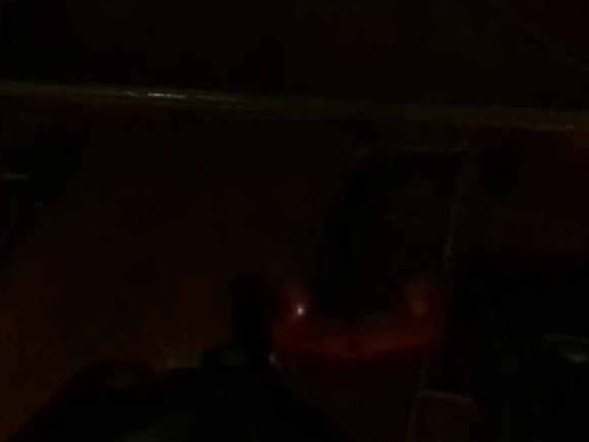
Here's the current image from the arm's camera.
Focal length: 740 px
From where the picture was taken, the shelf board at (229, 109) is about 36.1 centimeters away.
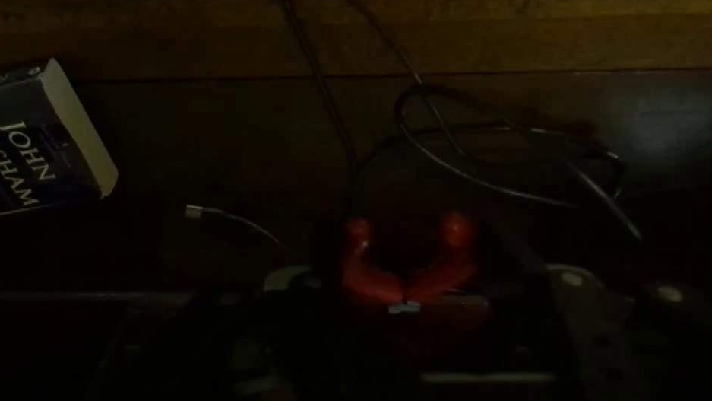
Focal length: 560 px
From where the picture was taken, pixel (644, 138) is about 42.9 centimeters away.
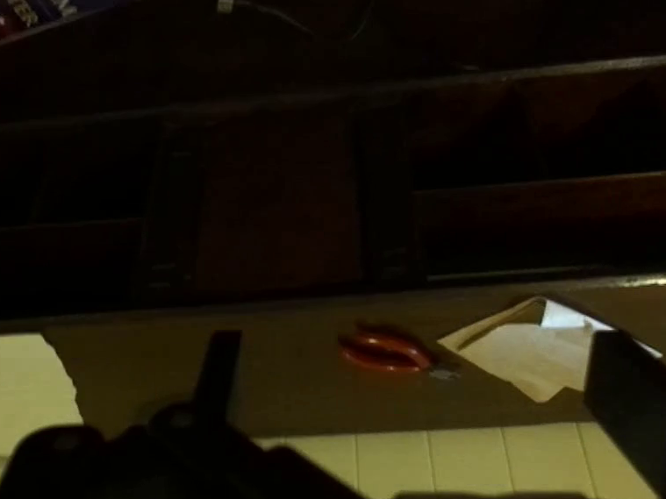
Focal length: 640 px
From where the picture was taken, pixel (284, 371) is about 59.5 centimeters away.
